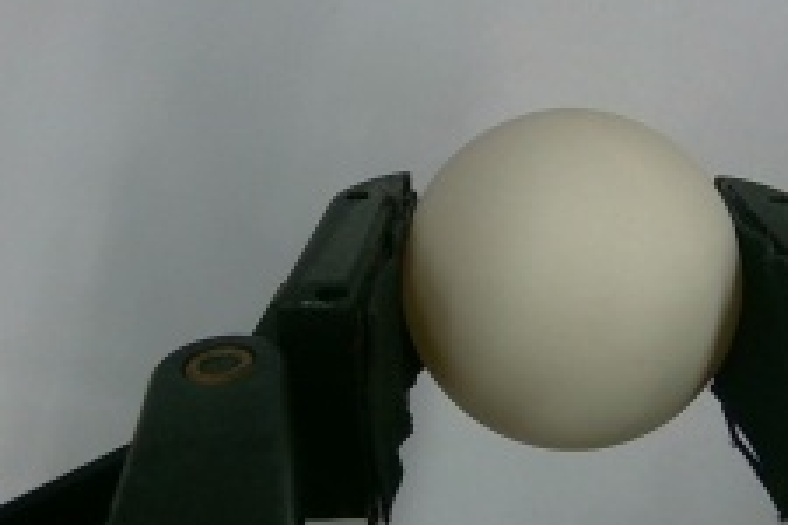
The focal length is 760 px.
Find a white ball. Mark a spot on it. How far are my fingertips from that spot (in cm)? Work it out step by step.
Where the fingertips would meet: pixel (555, 264), depth ≈ 11.4 cm
White ball: pixel (569, 267), depth ≈ 7.0 cm
Ahead = object depth − fingertip depth = 7.0 − 11.4 = -4.4 cm
Right of the fingertips ≈ -0.2 cm
Down from the fingertips ≈ -0.3 cm
Distance = √(ahead² + right² + down²) = √((-4.4)² + (-0.2)² + (-0.3)²) = 4.4 cm
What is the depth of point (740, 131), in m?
0.237
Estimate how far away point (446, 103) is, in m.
0.236
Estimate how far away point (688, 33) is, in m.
0.239
